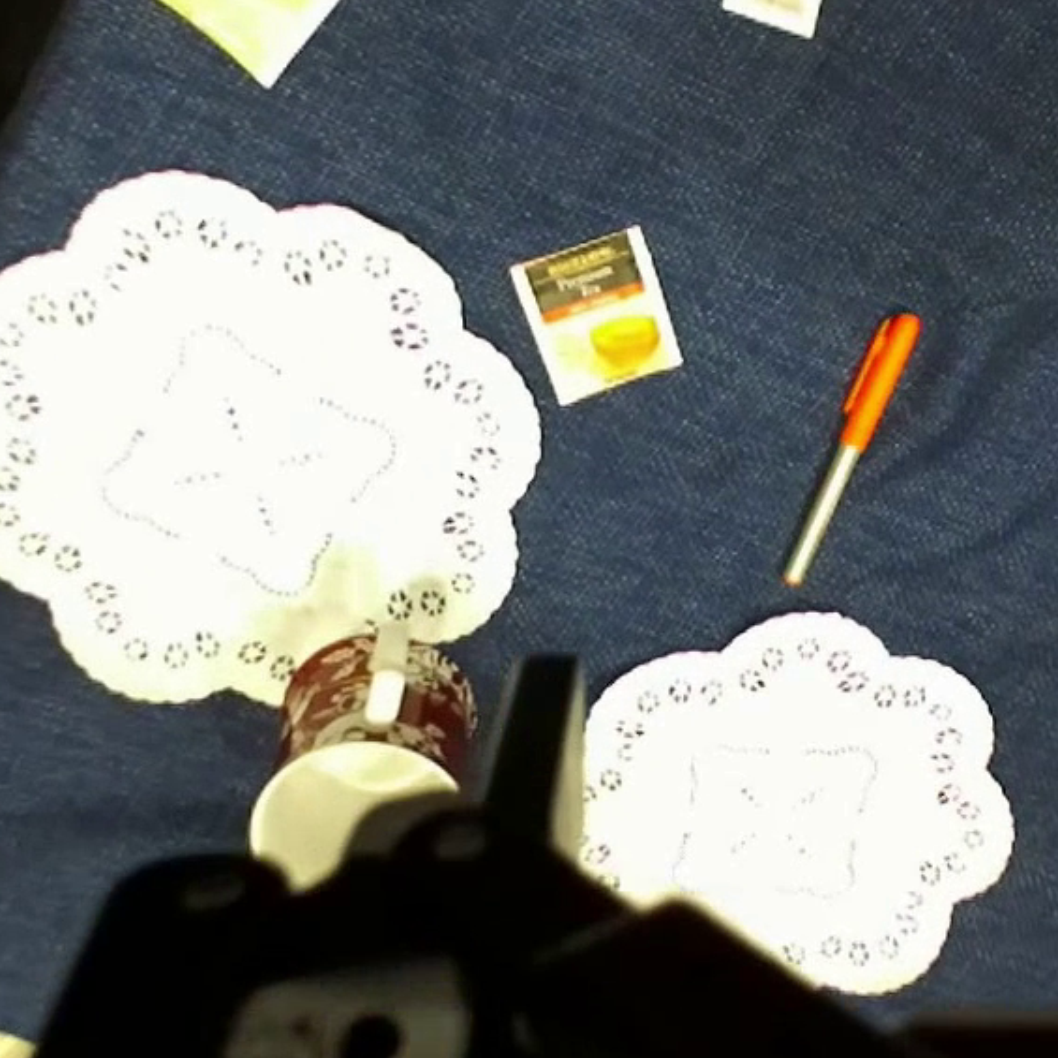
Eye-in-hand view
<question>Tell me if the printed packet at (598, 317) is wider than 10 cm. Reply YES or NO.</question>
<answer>NO</answer>
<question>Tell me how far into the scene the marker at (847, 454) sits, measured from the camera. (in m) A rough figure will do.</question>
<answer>0.63 m</answer>
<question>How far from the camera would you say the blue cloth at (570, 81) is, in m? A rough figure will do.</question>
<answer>0.55 m</answer>
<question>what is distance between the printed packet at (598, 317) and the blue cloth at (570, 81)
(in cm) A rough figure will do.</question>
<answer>10 cm</answer>
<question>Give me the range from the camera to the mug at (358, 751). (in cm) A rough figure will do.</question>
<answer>57 cm</answer>
